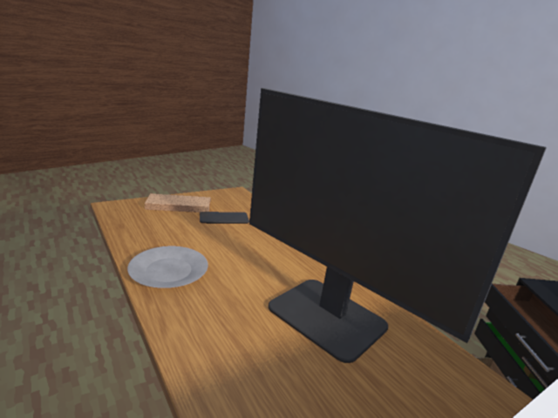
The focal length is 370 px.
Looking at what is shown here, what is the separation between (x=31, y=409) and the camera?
1410 mm

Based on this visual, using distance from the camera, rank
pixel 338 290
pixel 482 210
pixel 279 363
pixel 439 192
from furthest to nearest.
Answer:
pixel 338 290, pixel 279 363, pixel 439 192, pixel 482 210

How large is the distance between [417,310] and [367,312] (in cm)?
18.4

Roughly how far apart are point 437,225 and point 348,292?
0.254 metres

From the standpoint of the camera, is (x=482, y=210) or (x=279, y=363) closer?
(x=482, y=210)

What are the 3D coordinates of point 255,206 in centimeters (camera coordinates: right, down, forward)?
(-5.4, -0.5, 86.5)

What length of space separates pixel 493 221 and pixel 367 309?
374 mm

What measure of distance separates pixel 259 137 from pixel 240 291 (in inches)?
13.79

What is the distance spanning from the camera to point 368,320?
30.68 inches

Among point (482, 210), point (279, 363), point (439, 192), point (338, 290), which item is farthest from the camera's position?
point (338, 290)

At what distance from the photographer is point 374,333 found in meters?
0.744

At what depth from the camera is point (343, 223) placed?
70.2cm

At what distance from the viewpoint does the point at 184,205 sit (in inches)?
46.80

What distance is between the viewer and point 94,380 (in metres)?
1.555

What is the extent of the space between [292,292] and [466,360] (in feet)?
1.218

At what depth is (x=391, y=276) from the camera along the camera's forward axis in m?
0.654

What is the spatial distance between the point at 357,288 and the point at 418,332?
0.573ft

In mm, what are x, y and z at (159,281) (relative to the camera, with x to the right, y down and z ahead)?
(-271, 164, 832)

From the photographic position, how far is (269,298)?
0.829 meters

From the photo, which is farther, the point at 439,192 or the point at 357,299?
the point at 357,299

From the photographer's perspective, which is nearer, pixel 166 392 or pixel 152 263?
pixel 166 392

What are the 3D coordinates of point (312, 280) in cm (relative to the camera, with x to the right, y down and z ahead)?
(8.2, 17.5, 89.5)

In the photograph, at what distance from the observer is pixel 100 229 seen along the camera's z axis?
1.043 meters
